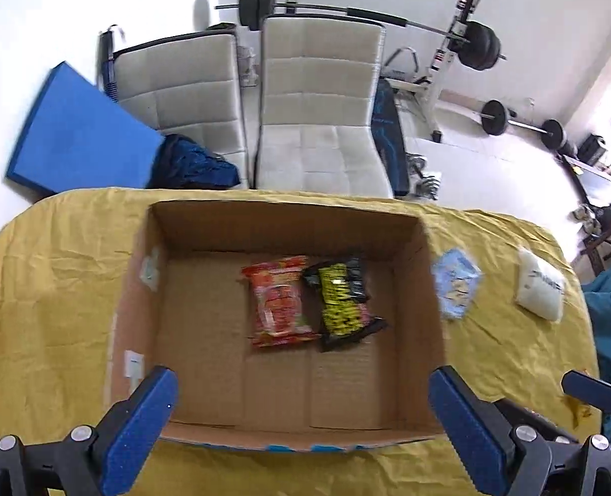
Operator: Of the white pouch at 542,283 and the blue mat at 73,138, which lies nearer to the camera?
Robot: The white pouch.
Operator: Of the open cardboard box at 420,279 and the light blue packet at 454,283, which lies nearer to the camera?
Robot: The open cardboard box.
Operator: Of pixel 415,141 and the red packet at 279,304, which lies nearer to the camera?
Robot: The red packet at 279,304.
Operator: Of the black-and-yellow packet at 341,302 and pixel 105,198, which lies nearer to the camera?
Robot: The black-and-yellow packet at 341,302.
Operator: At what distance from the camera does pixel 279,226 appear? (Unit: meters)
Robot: 0.371 m.
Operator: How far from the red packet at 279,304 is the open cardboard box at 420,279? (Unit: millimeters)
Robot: 168 mm.
